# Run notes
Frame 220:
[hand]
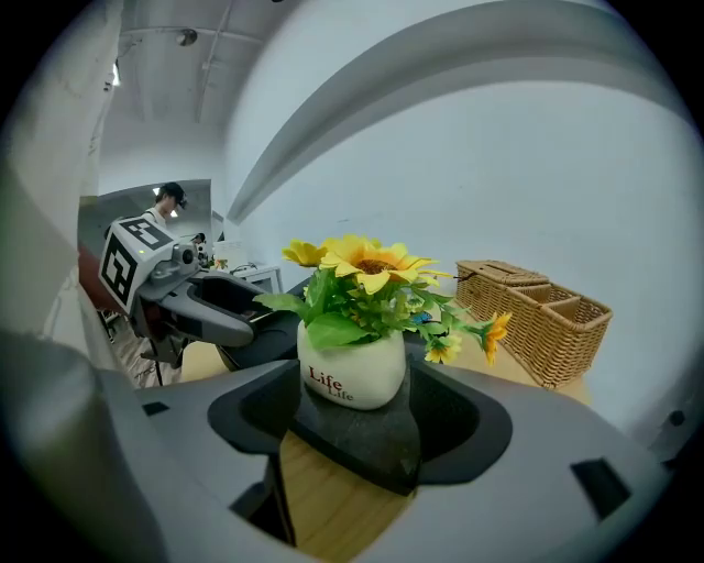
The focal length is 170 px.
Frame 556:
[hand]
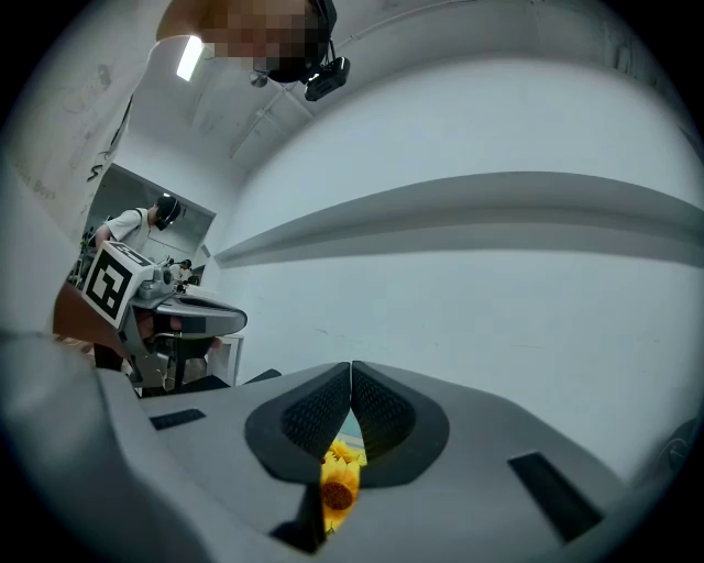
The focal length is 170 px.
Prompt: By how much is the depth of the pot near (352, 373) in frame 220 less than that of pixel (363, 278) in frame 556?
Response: 0.490 metres

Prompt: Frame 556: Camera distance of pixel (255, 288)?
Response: About 1.137 metres

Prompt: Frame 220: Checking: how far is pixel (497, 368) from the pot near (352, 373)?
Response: About 0.217 metres

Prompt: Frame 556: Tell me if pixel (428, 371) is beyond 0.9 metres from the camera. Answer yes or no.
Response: No

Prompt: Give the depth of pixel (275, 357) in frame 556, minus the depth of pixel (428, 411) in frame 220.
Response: 0.749 metres

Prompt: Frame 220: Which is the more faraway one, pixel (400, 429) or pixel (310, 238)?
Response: Pixel (310, 238)

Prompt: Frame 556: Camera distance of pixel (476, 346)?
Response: About 0.366 metres

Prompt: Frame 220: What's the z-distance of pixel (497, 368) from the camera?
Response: About 0.176 metres

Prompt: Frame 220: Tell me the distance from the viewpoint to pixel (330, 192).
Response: About 0.674 metres

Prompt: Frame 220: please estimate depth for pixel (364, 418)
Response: About 0.146 metres

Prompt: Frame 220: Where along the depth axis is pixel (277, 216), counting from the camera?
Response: About 1.080 metres

